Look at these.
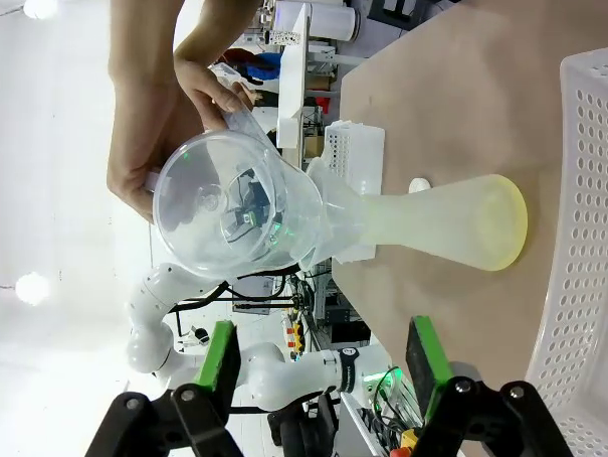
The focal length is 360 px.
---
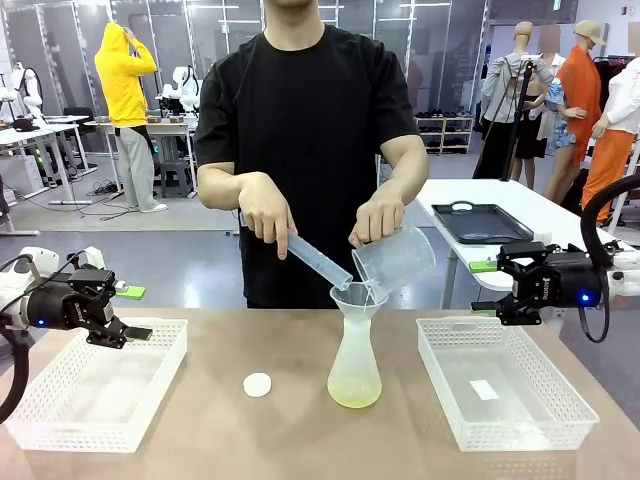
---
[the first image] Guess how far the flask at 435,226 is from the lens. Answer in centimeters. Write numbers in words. thirty-two centimetres
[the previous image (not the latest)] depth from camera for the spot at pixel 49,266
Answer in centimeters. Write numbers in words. three hundred ninety-two centimetres
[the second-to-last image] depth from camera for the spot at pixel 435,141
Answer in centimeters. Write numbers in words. fifty-one centimetres
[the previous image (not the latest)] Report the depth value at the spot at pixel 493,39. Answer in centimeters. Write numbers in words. thirty-five centimetres
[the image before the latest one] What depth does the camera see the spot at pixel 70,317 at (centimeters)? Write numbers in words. four hundred six centimetres
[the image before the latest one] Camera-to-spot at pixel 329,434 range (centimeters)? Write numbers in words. two hundred fifty-three centimetres
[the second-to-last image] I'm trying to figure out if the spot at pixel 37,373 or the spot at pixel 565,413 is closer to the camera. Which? the spot at pixel 565,413
